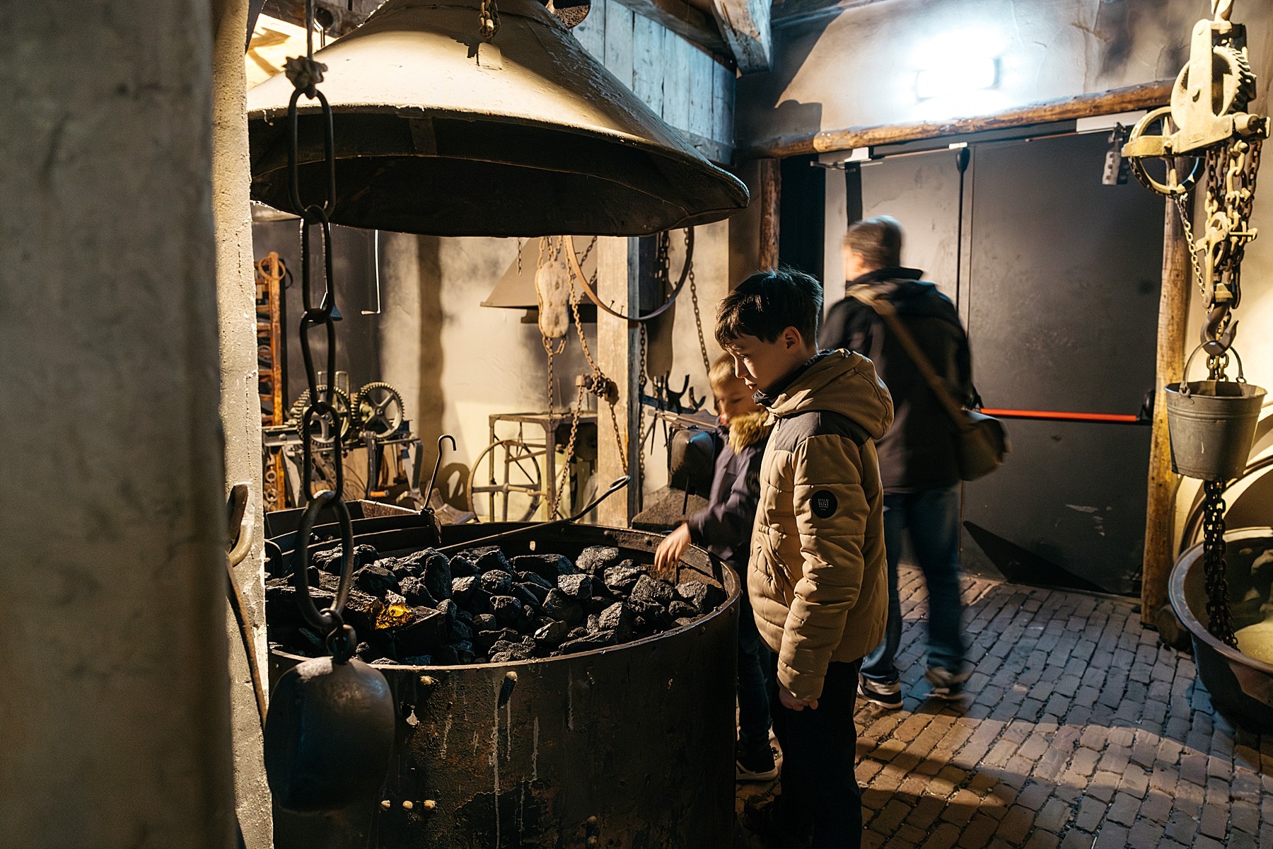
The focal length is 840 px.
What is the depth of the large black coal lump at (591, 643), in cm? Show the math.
Endpoints: (558, 648), (615, 636)
True size ~ 14.5 cm
Apparent size = sqrt((615 - 558)**2 + (648 - 636)**2) = 58 px
Distance from the camera = focal length * true size / apparent size = 840 * 14.5 / 58 = 210.0 cm
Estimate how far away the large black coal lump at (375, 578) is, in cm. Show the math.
Endpoints: (353, 580), (396, 580)
True size ~ 12.2 cm
Apparent size = 396 - 353 = 43 px
Distance from the camera = focal length * true size / apparent size = 840 * 12.2 / 43 = 238.3 cm
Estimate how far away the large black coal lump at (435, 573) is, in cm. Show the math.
Endpoints: (432, 553), (441, 600)
True size ~ 14.2 cm
Apparent size = sqrt((441 - 432)**2 + (600 - 553)**2) = 48 px
Distance from the camera = focal length * true size / apparent size = 840 * 14.2 / 48 = 248.5 cm
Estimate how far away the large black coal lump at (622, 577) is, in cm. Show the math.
Endpoints: (631, 560), (608, 589)
True size ~ 11.4 cm
Apparent size = sqrt((631 - 608)**2 + (589 - 560)**2) = 37 px
Distance from the camera = focal length * true size / apparent size = 840 * 11.4 / 37 = 258.8 cm
